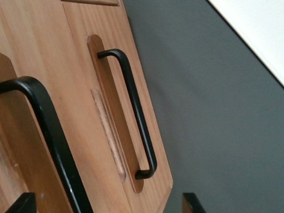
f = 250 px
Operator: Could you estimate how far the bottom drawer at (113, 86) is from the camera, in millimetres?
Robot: 301 mm
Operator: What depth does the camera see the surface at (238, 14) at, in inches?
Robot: 13.4 in
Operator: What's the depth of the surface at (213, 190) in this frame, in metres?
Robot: 0.439 m
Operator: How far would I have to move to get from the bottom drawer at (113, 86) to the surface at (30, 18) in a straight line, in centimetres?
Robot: 12.9 cm
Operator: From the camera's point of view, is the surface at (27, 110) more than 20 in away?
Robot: no
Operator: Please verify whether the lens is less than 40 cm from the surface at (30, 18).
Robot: yes
